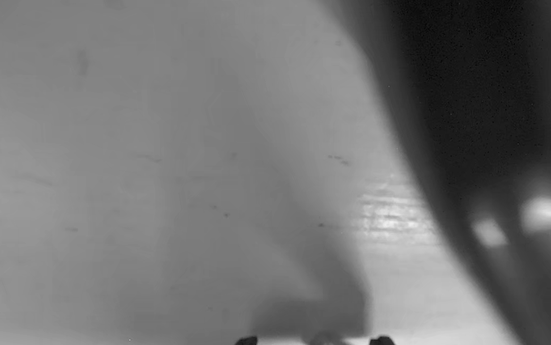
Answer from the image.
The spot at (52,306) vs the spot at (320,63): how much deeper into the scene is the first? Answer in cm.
2.2 centimeters
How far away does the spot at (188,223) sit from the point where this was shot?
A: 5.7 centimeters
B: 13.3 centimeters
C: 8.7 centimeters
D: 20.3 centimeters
C
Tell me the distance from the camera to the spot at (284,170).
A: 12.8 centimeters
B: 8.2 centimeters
B
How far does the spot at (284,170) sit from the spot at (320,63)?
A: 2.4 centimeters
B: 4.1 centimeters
A
